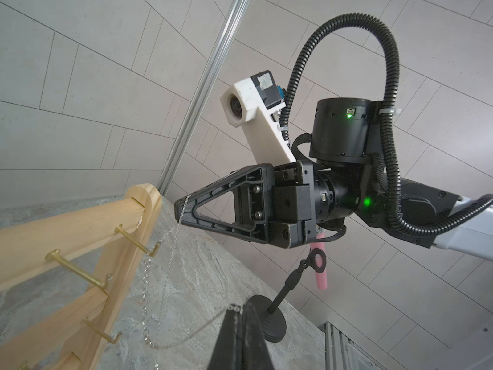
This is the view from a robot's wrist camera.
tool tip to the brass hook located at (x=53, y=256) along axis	1.3 cm
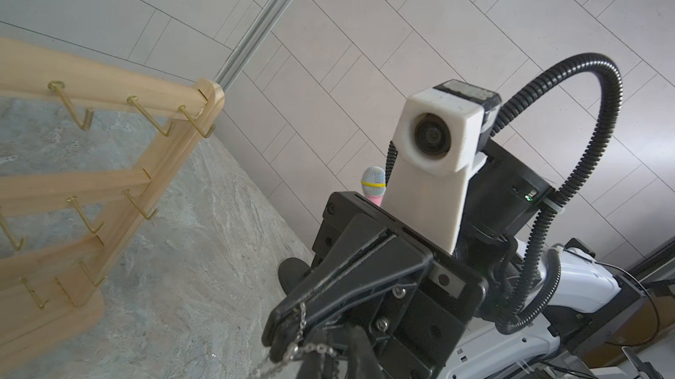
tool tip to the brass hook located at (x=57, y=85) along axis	8.3 cm
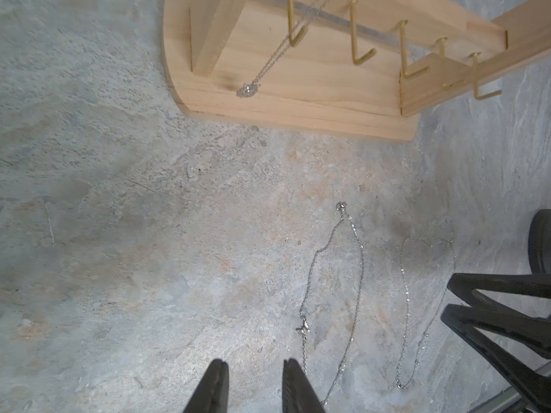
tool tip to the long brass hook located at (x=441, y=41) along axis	13.2 cm
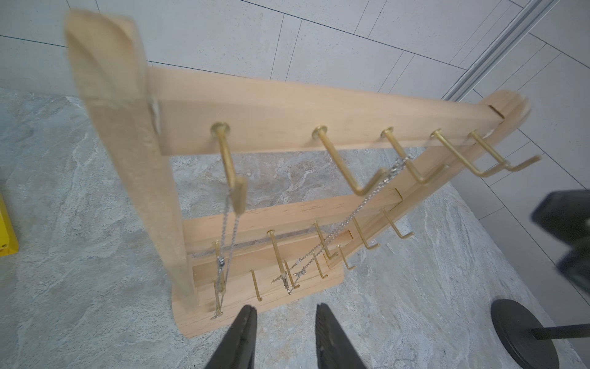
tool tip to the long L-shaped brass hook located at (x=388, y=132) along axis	4.4 cm
